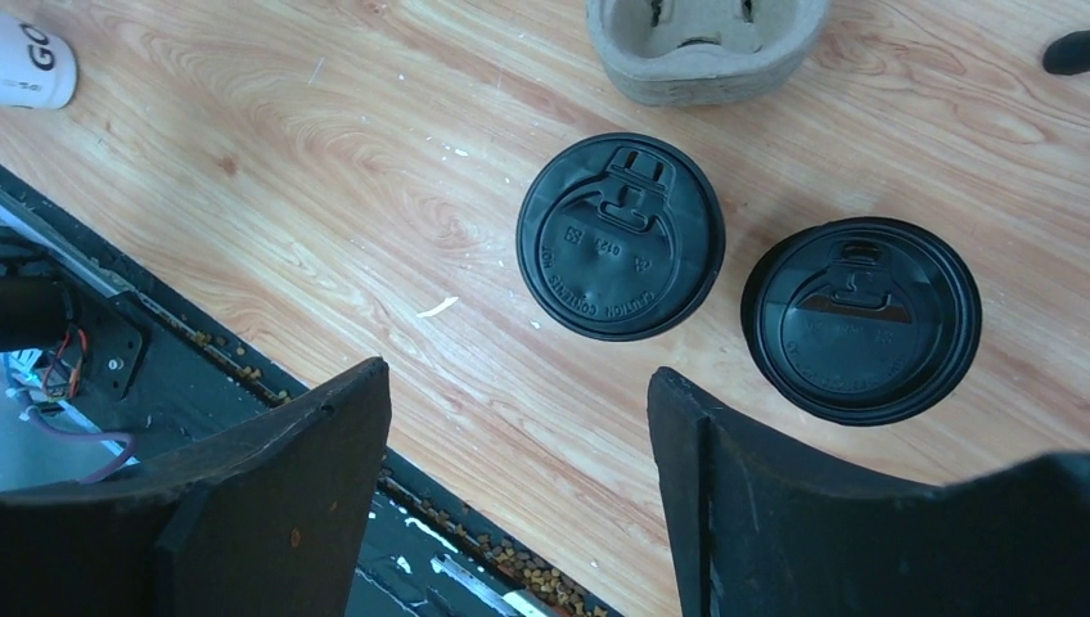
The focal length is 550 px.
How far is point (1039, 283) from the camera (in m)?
0.285
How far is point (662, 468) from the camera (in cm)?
12.9
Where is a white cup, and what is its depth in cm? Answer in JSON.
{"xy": [35, 54], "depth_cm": 43.1}
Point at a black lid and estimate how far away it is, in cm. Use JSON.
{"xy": [622, 234], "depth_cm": 23.1}
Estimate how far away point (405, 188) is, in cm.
38.5
